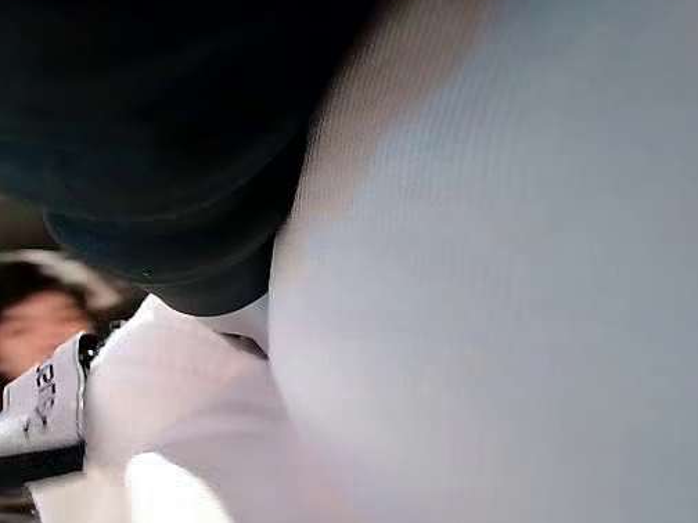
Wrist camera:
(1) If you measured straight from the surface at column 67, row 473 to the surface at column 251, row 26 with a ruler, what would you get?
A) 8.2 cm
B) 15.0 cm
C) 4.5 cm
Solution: B
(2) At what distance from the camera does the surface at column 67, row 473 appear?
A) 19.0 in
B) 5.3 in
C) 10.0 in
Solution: B
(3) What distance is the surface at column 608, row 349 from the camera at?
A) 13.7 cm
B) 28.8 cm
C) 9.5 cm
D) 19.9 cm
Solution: C
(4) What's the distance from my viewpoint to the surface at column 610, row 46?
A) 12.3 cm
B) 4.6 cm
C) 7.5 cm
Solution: B
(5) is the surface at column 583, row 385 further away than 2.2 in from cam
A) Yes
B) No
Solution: A
